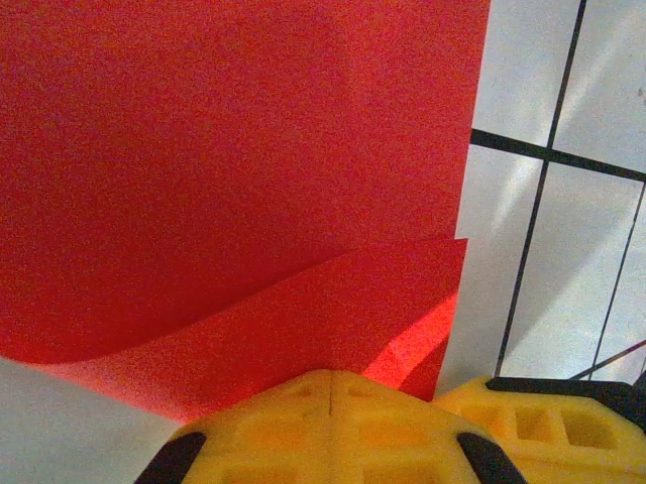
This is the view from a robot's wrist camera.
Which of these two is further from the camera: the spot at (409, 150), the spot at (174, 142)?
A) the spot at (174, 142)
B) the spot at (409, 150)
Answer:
B
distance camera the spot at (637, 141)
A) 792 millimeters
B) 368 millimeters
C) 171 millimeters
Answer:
C
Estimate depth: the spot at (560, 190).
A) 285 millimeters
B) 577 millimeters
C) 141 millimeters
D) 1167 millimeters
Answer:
C
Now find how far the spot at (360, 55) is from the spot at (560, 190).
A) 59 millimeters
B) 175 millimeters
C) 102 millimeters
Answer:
C
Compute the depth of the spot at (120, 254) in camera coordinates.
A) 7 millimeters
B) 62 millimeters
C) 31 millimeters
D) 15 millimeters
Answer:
B
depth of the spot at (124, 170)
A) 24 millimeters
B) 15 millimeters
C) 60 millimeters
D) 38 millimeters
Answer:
C
